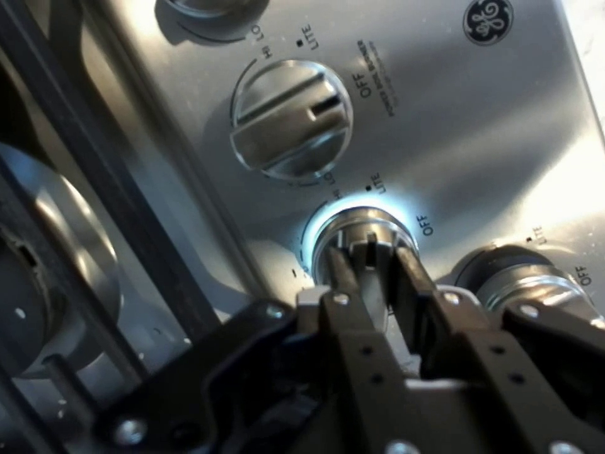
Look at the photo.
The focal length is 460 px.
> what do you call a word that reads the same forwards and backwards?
It's called a palindrome.
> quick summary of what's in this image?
A black gripper is closed around one of the metal control knobs on a stainless steel stove, with dark grates at the left.
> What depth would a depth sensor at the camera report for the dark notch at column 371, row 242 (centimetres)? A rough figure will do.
17 cm
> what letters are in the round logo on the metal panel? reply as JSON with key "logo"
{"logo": "GE"}
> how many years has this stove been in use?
Can't tell from the photo how long the stove has been in use.
